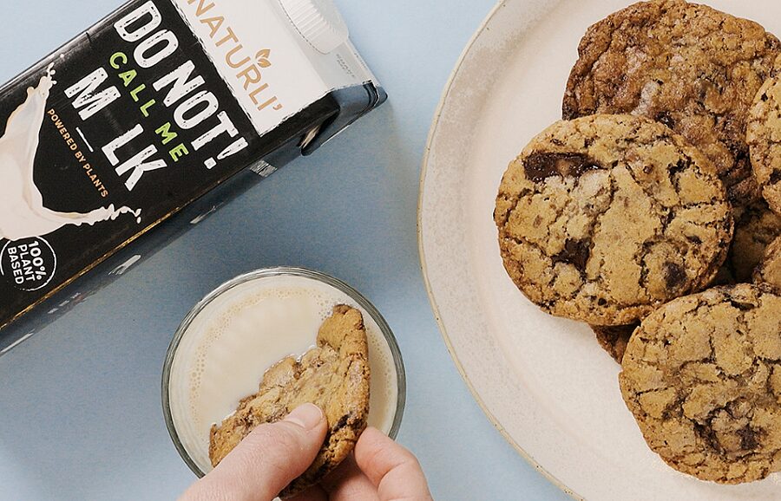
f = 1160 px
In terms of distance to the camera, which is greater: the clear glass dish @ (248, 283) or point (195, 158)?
The clear glass dish @ (248, 283) sits farther back.

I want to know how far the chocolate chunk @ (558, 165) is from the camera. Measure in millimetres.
409mm, roughly.

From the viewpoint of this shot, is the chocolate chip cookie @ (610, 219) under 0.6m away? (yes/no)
yes

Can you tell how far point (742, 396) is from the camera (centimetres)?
Point (742, 396) sits about 39.8cm away.

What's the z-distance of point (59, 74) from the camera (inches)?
I'd estimate 15.1in.

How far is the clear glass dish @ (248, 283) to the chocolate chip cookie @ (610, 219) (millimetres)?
About 138mm.

